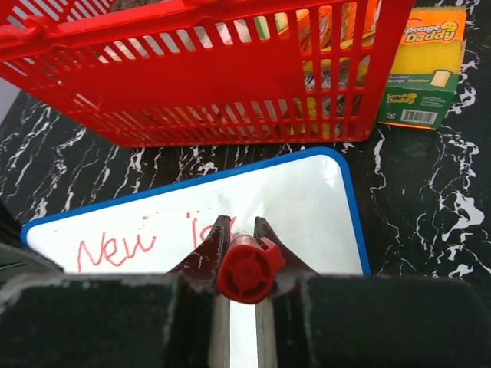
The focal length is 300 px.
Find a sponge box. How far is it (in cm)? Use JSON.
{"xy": [422, 84], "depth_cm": 31.2}
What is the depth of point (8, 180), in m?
0.56
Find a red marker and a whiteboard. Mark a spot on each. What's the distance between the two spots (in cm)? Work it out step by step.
Red marker: pixel (249, 266), depth ≈ 7.9 cm
Whiteboard: pixel (140, 233), depth ≈ 26.0 cm
Gap in the image plane ≈ 9.6 cm
Depth gap = 26.0 - 7.9 = 18.1 cm
Total distance = √(gap in the image plane² + depth gap²) = √(9.6² + 18.1²) = 20.5 cm
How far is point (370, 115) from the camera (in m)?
0.31
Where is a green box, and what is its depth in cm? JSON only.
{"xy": [416, 101], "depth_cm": 32.6}
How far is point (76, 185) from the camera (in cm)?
49.8
